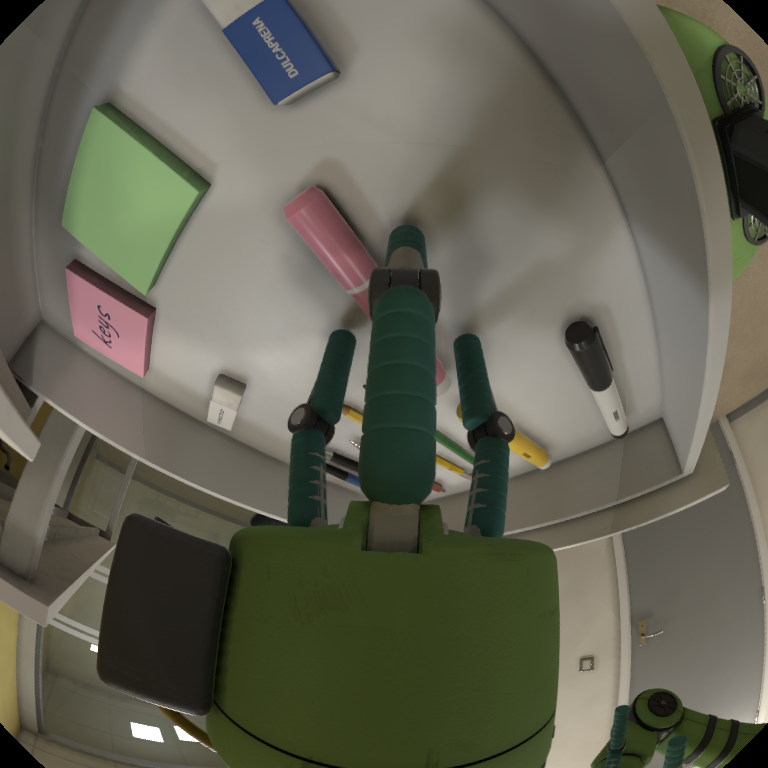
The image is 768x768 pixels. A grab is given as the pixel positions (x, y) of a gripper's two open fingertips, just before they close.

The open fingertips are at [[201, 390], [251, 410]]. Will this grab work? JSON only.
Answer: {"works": true}

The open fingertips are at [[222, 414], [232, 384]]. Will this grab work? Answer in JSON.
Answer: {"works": false, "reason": "too_narrow"}

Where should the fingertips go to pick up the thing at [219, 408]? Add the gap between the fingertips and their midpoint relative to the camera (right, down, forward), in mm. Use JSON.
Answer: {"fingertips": [[200, 389], [252, 411]], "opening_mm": 45, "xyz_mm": [-120, 13, 214]}

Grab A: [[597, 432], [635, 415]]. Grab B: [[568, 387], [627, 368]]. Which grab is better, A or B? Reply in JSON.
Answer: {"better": "B", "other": "off_balance"}

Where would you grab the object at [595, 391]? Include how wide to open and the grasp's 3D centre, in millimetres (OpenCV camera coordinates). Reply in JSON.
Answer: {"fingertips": [[579, 398], [625, 375]], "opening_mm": 37, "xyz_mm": [145, 2, 169]}

